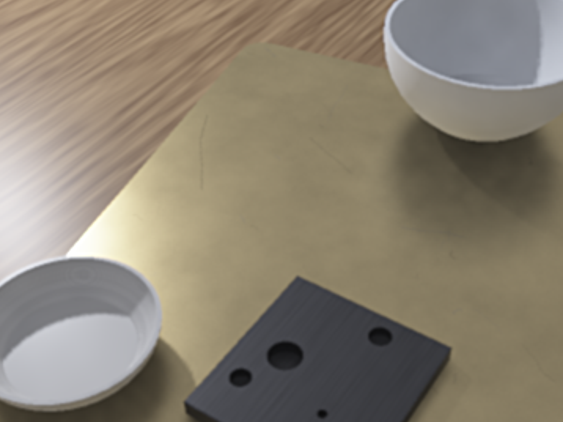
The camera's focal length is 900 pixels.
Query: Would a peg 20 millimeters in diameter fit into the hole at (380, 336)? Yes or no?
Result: No
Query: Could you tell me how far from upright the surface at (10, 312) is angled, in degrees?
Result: 41 degrees
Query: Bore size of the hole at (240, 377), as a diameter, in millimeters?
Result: 11 millimeters
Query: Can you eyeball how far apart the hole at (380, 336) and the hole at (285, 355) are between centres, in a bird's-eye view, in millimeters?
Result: 45 millimeters
